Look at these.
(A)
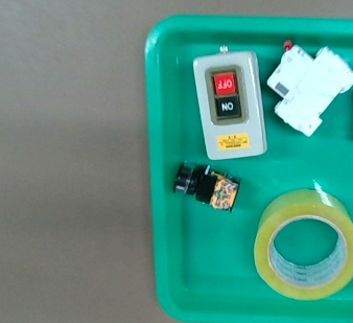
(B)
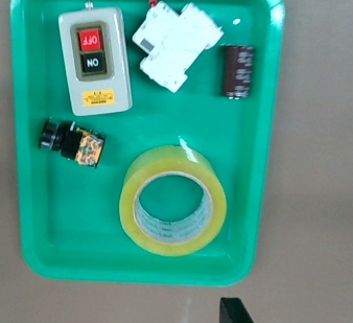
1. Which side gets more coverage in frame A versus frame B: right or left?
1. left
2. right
1
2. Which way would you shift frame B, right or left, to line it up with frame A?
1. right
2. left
1
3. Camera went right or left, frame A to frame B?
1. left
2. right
2
